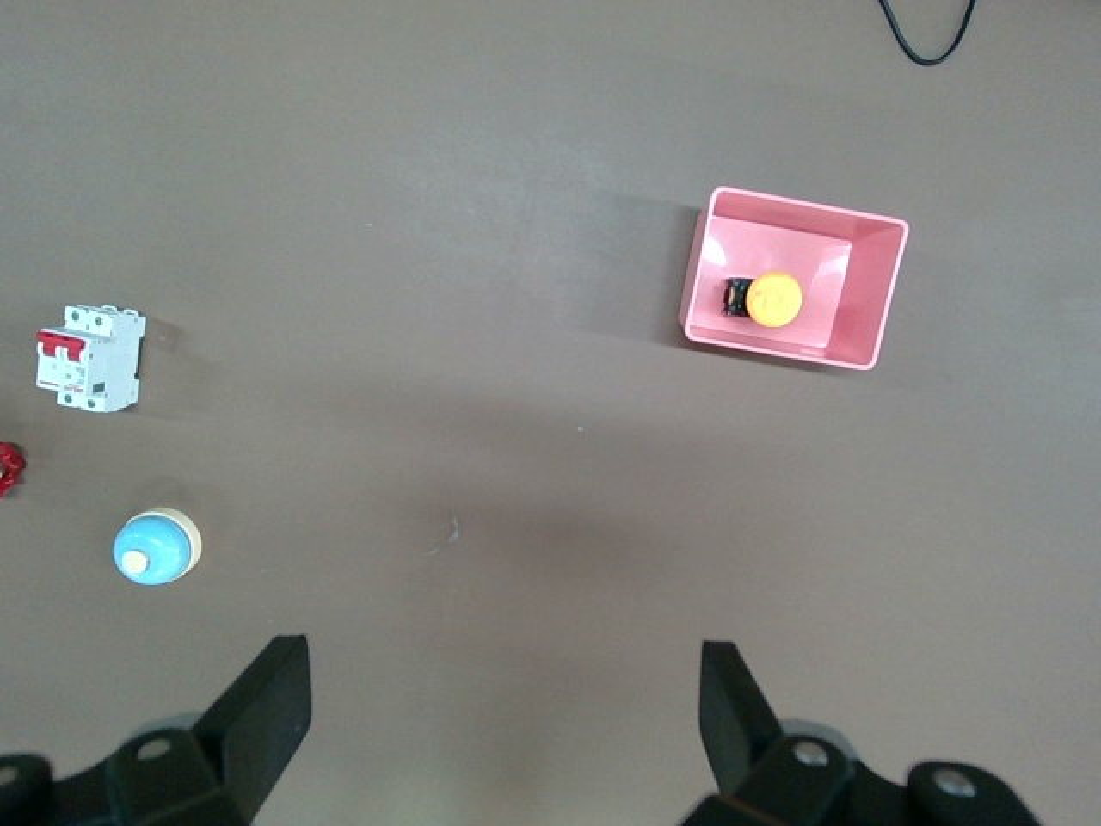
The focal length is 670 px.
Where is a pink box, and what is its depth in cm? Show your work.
Pixel: (862, 302)
Edges: (690, 261), (890, 298)
Apparent size = sqrt((890 - 690)^2 + (298 - 261)^2) = 203 px
Real size ≈ 15.0 cm
Depth = focal length * real size / apparent size = 670 * 15.0 / 203 = 49.5 cm
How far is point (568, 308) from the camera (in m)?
0.55
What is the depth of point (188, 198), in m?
0.53
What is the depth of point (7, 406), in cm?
55.1
